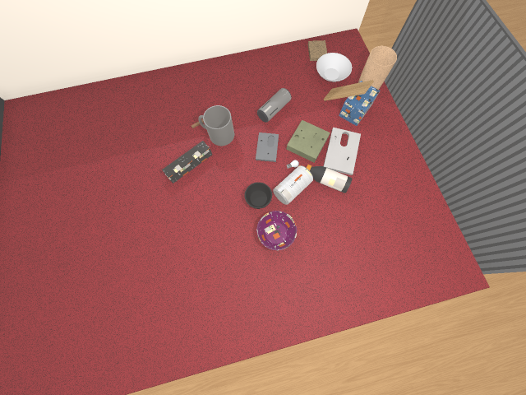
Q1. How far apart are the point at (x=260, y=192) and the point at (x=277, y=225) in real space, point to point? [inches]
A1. 4.8 in

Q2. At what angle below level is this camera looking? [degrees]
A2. 71 degrees

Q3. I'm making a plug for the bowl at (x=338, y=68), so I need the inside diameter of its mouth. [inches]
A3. 5.1 in

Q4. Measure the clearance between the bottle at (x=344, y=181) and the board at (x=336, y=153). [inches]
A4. 0.6 in

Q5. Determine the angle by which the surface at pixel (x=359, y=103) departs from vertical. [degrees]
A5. 90 degrees

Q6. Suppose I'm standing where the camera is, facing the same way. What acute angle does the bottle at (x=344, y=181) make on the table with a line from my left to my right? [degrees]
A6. 25 degrees

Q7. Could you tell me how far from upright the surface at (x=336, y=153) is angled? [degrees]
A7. 90 degrees

